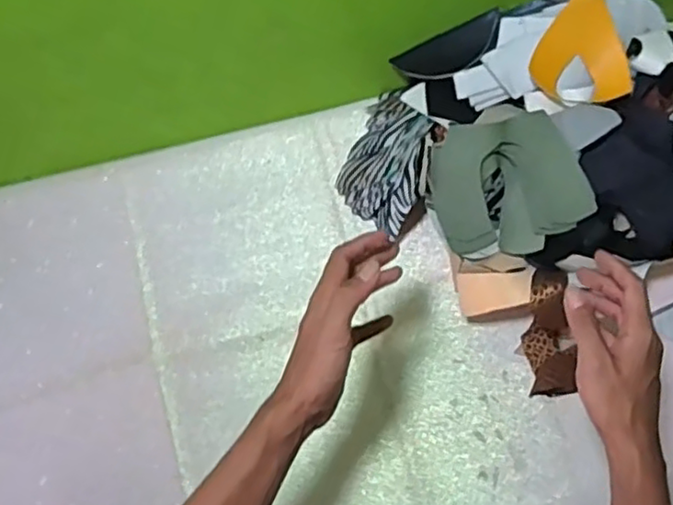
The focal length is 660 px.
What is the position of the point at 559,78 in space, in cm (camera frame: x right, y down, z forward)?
(24.3, -18.6, 70.6)

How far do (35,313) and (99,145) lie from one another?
22.2 cm

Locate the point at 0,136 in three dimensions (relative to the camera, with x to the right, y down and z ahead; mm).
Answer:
(-382, -130, 840)

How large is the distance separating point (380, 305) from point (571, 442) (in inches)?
10.98

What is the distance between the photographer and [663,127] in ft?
2.17

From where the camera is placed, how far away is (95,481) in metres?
0.79

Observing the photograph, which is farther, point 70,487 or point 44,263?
point 44,263

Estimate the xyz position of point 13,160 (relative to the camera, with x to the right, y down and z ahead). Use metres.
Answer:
(-0.384, -0.107, 0.873)

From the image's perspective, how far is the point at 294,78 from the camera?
85.6cm

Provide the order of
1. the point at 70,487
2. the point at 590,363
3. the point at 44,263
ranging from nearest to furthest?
the point at 590,363 < the point at 70,487 < the point at 44,263

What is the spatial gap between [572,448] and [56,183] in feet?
2.36

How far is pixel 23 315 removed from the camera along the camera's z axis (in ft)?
2.85

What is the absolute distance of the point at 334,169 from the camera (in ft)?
2.90

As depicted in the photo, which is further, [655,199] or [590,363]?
[655,199]

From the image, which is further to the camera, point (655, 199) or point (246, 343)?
point (246, 343)

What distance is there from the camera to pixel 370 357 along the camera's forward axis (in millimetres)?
797

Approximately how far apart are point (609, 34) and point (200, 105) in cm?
48.4

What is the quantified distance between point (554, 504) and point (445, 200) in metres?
0.37

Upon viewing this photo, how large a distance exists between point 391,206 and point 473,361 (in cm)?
21.0

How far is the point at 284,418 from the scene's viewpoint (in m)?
0.46

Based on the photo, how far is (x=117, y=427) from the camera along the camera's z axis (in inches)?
31.97

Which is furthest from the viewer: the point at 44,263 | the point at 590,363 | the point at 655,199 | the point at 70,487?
the point at 44,263

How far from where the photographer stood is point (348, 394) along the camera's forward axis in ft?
2.58
